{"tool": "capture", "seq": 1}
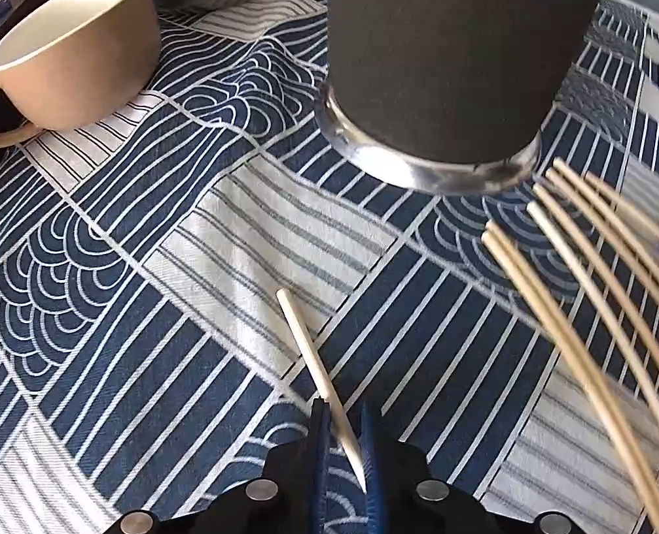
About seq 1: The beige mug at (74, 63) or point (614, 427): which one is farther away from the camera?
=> The beige mug at (74, 63).
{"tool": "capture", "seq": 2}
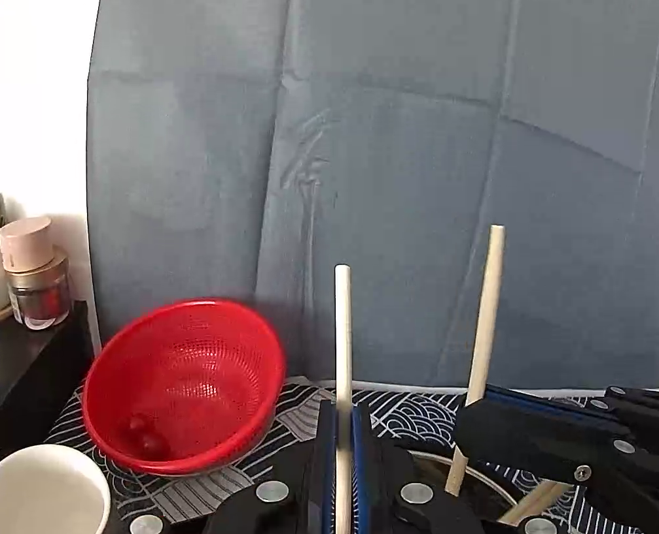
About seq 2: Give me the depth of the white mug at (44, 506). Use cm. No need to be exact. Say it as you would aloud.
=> Eighteen centimetres.
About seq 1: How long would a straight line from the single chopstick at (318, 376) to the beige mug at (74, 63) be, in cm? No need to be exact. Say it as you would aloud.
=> Eighteen centimetres.
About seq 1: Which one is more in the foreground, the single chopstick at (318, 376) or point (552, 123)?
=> The single chopstick at (318, 376).
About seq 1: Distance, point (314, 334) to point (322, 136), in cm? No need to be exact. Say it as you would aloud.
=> Ten centimetres.
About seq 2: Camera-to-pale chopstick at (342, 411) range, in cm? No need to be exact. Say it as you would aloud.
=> Eleven centimetres.
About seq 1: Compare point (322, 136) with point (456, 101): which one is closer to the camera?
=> Point (456, 101).
